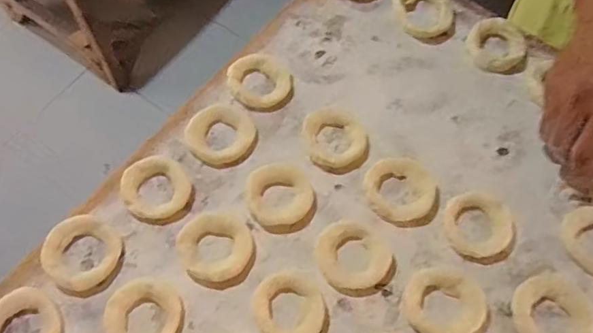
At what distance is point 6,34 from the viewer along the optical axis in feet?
5.848

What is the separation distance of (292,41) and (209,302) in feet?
0.949

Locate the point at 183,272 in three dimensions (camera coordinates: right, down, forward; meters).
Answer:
(-0.100, 0.093, 0.421)

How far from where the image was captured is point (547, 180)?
1.557ft

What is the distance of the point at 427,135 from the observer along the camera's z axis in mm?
491

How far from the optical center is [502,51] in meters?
0.525

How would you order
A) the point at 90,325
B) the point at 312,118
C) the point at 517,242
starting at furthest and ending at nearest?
the point at 312,118 > the point at 517,242 > the point at 90,325

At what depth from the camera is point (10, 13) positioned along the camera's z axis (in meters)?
1.759

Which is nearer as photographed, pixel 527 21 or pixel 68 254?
pixel 68 254

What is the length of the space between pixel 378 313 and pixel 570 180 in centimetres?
22.7

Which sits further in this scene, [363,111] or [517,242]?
[363,111]

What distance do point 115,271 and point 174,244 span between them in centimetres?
5.6

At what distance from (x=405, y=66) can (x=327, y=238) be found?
0.212 meters

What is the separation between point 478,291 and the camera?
42.2cm

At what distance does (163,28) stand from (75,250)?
1442 mm

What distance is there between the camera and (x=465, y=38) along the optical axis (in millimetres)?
531

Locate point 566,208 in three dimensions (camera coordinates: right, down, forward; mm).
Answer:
(245, 38, 455)

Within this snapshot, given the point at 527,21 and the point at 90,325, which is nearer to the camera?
the point at 90,325

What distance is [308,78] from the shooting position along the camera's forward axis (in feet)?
1.681

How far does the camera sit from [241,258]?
429mm

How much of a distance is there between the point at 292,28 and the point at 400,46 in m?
0.121

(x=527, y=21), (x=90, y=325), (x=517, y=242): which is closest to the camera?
(x=90, y=325)

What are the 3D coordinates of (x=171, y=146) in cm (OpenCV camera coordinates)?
(-12.7, -2.1, 47.7)
